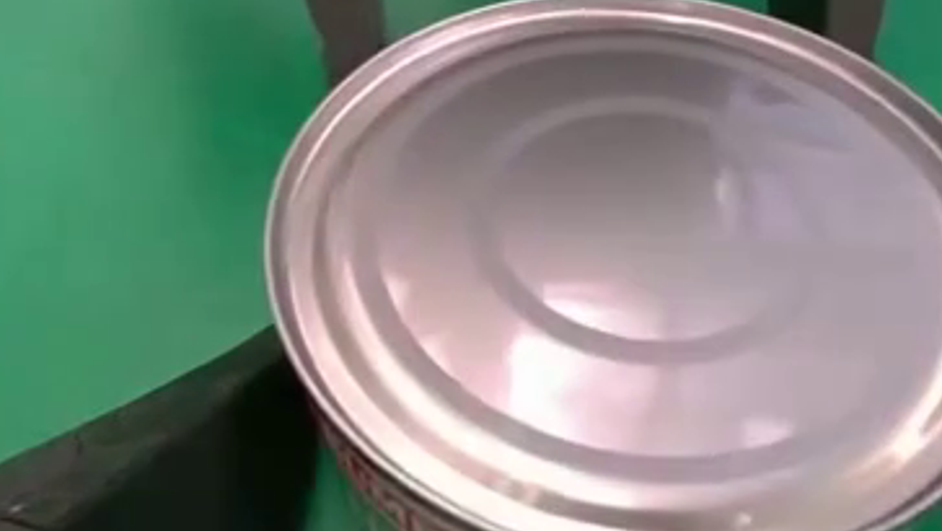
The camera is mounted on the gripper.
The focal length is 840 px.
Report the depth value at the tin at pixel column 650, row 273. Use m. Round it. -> 0.08 metres
